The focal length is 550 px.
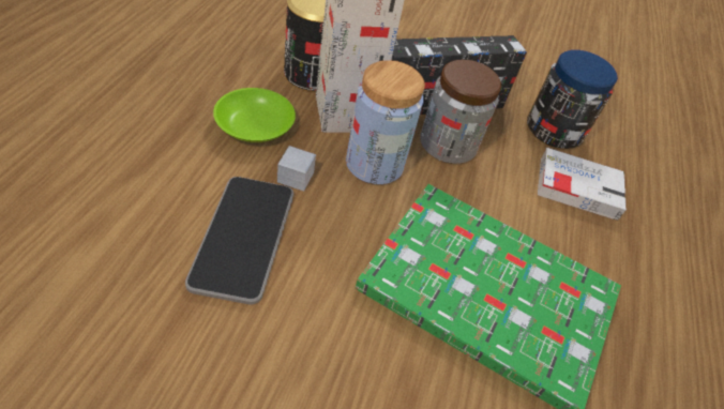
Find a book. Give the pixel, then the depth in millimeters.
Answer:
(496, 297), 527 millimeters

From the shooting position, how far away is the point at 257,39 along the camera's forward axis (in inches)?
30.42

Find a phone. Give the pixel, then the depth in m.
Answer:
(241, 241), 0.537 m

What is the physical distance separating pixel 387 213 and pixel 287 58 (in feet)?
0.812

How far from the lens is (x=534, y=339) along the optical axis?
1.647 feet

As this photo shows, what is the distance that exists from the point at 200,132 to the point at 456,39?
0.330m

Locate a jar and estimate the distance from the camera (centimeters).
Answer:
[459, 110], 59.8 centimeters

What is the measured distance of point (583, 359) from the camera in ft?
1.627

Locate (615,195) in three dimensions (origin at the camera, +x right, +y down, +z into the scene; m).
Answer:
(0.301, -0.011, 0.639)

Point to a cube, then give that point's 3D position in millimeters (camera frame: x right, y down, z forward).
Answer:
(296, 168), at (-69, -38, 580)

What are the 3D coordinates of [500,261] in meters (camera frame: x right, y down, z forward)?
(0.142, 0.059, 0.556)

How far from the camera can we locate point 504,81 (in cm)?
71.3

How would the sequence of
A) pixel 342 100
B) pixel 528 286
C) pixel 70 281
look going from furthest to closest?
pixel 342 100
pixel 528 286
pixel 70 281

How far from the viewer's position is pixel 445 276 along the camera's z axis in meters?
0.534

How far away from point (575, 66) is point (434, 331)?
374 millimetres

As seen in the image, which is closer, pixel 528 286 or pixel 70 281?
pixel 70 281

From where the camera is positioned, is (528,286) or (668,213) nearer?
(528,286)

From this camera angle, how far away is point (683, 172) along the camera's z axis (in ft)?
2.361

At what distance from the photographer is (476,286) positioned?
0.532m

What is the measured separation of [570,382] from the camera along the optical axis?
47.9 cm

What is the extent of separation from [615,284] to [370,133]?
298mm
